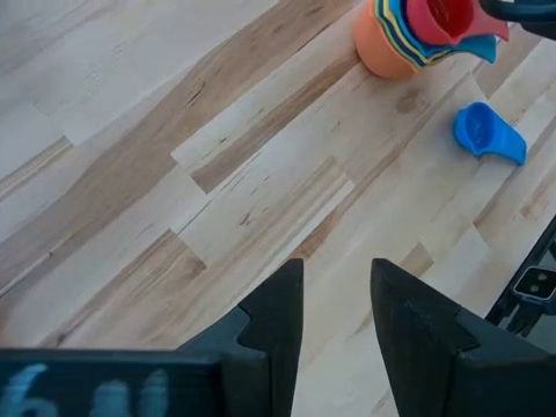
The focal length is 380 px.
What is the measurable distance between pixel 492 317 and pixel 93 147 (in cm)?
44.8

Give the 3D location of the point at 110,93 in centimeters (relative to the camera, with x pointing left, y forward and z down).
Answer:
(12.7, 29.6, -8.8)

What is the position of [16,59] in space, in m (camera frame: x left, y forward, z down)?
(0.182, 0.277, -0.104)

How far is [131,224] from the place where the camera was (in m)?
0.298

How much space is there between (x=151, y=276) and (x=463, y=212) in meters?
0.333

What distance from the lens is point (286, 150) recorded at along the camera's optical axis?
343 millimetres

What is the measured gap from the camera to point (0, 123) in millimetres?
273

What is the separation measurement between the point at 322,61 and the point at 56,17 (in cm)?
21.6

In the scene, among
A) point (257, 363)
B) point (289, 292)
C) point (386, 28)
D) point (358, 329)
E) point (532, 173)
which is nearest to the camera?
point (257, 363)

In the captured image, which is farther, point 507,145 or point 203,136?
point 507,145

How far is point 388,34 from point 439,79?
12.2 centimetres

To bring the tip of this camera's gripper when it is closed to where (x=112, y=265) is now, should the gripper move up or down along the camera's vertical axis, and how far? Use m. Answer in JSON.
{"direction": "down", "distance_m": 0.023}

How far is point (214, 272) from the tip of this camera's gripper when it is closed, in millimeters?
224

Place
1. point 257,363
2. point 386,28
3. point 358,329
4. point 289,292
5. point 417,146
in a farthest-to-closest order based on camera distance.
point 417,146 > point 358,329 > point 386,28 > point 289,292 > point 257,363

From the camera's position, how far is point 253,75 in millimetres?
334

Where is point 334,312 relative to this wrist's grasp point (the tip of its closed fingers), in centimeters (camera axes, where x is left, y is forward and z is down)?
(-3.5, 24.6, 7.9)

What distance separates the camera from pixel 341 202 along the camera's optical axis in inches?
14.16

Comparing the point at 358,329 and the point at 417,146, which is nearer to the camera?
the point at 358,329

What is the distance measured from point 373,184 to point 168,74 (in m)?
0.211

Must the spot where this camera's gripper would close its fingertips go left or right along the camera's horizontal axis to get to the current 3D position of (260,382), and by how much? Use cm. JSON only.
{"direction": "left", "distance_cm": 2.1}

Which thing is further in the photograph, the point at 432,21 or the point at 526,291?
the point at 526,291

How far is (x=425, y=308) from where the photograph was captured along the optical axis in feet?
0.237

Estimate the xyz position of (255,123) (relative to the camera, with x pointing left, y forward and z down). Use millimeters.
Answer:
(19, 333, -75)

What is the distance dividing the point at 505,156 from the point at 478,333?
43.4 centimetres

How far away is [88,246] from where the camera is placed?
11.35 inches

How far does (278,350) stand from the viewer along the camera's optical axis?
6.1cm

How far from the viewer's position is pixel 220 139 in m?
0.323
